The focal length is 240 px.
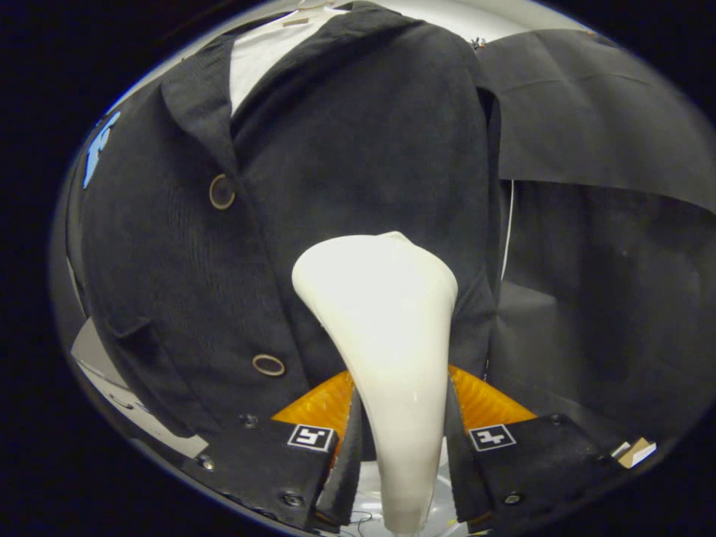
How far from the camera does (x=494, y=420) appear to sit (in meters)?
0.066

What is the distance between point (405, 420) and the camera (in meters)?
0.088

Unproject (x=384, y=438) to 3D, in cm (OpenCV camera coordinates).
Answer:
(0.7, 9.4, 8.7)

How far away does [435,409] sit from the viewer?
90 mm

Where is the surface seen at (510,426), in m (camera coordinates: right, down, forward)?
(0.050, 0.066, 0.054)

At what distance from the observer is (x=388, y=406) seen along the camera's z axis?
93mm

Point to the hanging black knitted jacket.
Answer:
(341, 171)

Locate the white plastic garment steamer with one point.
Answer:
[382,335]

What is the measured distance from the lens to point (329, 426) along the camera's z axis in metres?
0.077

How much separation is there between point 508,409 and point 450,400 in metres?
0.029

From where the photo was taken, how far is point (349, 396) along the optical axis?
0.104 m

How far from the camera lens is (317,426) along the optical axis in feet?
0.252

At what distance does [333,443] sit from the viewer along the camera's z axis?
0.062 m
